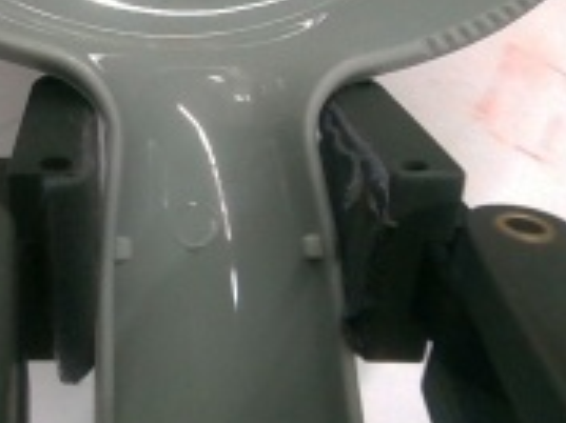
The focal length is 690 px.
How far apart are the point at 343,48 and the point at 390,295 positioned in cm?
4.2

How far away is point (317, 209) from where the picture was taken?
0.096m

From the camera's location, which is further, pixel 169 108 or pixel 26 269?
pixel 169 108

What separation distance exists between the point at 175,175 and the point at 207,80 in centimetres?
1.7

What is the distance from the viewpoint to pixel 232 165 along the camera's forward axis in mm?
99

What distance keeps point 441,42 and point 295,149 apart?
28 mm

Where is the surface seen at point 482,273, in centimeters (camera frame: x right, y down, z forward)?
(2.0, 0.6, 7.6)

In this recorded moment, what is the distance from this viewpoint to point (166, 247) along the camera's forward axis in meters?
0.093

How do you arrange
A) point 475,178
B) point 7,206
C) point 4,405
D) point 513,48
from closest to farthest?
point 4,405 → point 7,206 → point 475,178 → point 513,48

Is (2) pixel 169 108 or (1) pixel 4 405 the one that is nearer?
(1) pixel 4 405

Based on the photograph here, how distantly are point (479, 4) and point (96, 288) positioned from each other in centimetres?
7.2

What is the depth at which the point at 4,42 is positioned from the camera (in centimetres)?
8.6

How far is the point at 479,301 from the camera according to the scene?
0.076m

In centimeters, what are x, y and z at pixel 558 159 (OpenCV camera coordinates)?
(8.6, -1.7, 23.8)

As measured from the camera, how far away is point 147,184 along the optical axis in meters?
0.096

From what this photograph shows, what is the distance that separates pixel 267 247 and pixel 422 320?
2.2 centimetres

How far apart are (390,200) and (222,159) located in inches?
1.08

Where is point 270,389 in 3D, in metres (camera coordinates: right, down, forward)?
(-0.002, 0.022, 0.088)

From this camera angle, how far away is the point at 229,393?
87 millimetres

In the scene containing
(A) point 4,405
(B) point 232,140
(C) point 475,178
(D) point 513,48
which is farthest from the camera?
(D) point 513,48

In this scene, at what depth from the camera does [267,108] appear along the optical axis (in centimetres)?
10.3

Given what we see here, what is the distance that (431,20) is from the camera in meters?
0.110

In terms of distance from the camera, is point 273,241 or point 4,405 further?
point 273,241
